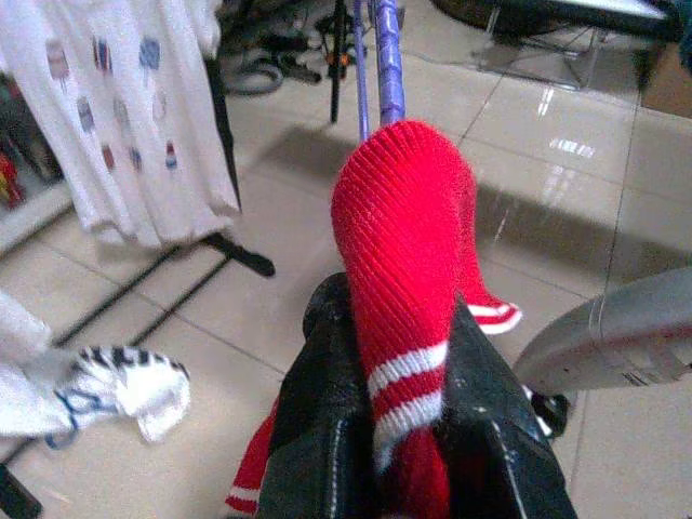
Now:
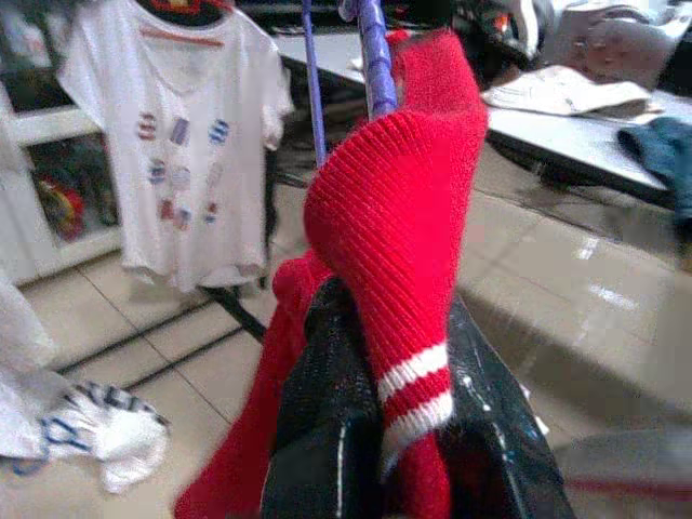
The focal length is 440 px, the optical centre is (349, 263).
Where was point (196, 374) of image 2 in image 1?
[197, 314]
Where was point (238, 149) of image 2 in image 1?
[177, 72]
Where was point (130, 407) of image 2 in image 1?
[142, 362]
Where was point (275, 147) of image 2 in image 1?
[216, 55]
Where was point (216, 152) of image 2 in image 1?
[153, 82]
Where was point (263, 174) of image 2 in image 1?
[210, 94]
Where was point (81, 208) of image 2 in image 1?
[11, 171]
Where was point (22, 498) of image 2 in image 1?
[69, 466]
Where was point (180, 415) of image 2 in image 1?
[193, 356]
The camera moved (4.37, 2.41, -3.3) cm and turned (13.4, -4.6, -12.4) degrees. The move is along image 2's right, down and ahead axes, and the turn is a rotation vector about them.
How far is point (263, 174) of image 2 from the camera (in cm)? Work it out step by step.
Match in image 1: (210, 94)
Lens distortion: small
Without the rotation = (210, 94) rotated by (-13.4, 4.6, 12.4) degrees = (281, 186)
Parallax in x = 281 - 263 = 18 px
Pixels from centre = 281 - 349 = -68 px
Depth = (focal length * move right - pixels from centre * move ahead) / parallax = (440 * 4.37 - (-68) * (-3.3)) / 18 = (1922.8 - 224.4) / 18 = 1698.4 / 18 = 94.4 cm
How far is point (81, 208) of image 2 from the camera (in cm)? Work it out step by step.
Match in image 1: (11, 171)
Lens distortion: small
Without the rotation = (11, 171) rotated by (-13.4, 4.6, 12.4) degrees = (89, 216)
Parallax in x = 89 - 81 = 8 px, too small to triangulate
Estimated depth ≈ 118.4 cm
